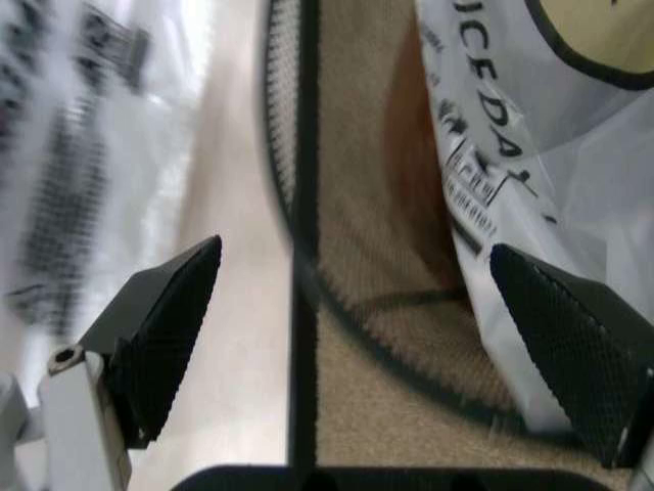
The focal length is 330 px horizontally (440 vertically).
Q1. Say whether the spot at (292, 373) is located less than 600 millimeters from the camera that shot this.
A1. yes

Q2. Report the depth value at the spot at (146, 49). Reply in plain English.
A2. Measured from the camera, the spot at (146, 49) is 275 millimeters away.

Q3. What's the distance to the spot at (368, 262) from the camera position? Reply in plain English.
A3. The camera depth at the spot at (368, 262) is 437 millimeters.

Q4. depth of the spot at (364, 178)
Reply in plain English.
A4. The spot at (364, 178) sits 461 millimeters from the camera.

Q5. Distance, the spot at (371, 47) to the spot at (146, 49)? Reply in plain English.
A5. Measured in 3D, the distance from the spot at (371, 47) to the spot at (146, 49) is 317 millimeters.

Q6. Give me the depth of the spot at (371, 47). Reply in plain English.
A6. The distance between the camera and the spot at (371, 47) comes out to 484 millimeters.

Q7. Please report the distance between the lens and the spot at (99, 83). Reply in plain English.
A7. From the lens, the spot at (99, 83) is about 255 millimeters away.

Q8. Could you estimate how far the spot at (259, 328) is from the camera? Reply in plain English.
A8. The spot at (259, 328) is at a depth of 384 millimeters.

